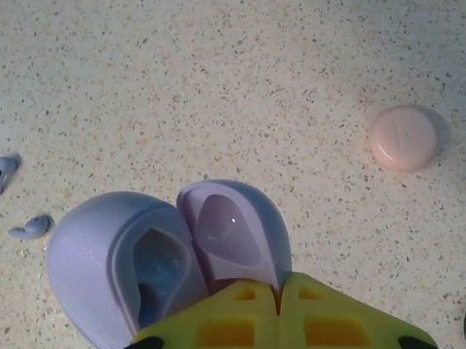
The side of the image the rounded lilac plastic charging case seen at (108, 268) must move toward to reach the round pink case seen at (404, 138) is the right.
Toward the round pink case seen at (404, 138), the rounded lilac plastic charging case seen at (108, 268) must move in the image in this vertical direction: up.
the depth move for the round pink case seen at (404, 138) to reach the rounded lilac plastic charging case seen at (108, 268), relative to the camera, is closer
